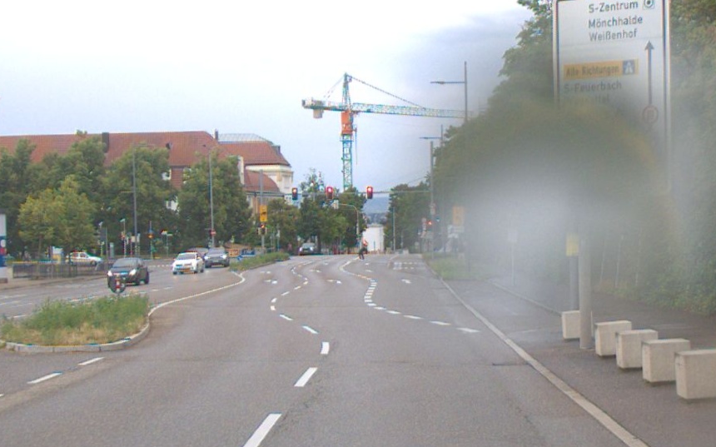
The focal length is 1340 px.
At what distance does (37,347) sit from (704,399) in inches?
514

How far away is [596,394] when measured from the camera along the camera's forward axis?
1471 centimetres

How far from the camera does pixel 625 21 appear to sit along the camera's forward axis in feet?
69.6

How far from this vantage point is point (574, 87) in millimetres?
21772

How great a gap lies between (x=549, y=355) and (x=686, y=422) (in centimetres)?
832

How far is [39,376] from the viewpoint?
17534mm

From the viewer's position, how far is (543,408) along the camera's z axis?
14.1 meters

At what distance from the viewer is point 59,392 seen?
15.7 metres

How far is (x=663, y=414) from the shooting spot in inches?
497

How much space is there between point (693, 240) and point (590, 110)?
11519 mm

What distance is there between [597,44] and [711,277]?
1150cm

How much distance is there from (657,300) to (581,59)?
44.0 ft

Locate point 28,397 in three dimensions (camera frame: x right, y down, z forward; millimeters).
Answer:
(-3663, 1850, 15140)

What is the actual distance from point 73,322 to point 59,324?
2.01 meters

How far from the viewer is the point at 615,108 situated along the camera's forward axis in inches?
840

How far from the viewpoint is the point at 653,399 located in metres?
13.8

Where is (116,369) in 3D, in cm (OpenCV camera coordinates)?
(-329, 190, 1847)

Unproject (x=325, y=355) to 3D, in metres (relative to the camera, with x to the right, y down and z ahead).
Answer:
(-0.50, 1.96, 20.91)
